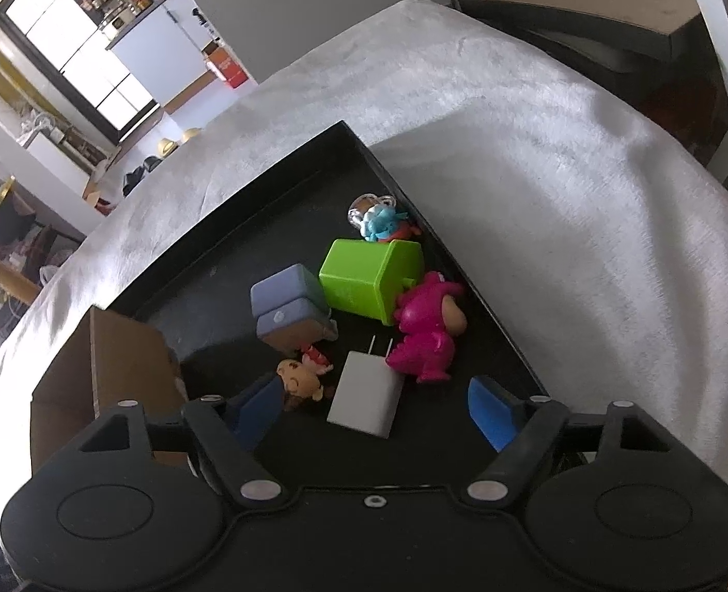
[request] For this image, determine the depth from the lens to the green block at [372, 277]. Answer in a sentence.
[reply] From where the picture was taken, the green block at [372, 277] is about 22.4 cm away.
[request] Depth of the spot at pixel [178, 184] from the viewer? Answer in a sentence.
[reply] In this image, the depth of the spot at pixel [178, 184] is roughly 55.4 cm.
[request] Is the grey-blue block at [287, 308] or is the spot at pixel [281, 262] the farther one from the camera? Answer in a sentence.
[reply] Of the two, the grey-blue block at [287, 308] and the spot at pixel [281, 262], the farther is the spot at pixel [281, 262].
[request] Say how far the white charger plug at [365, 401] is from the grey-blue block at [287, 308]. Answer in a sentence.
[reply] Taking depth into account, the white charger plug at [365, 401] and the grey-blue block at [287, 308] are 7.9 cm apart.
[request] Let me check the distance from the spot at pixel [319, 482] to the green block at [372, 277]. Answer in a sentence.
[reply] Measured point to point, the spot at pixel [319, 482] and the green block at [372, 277] are 13.6 cm apart.
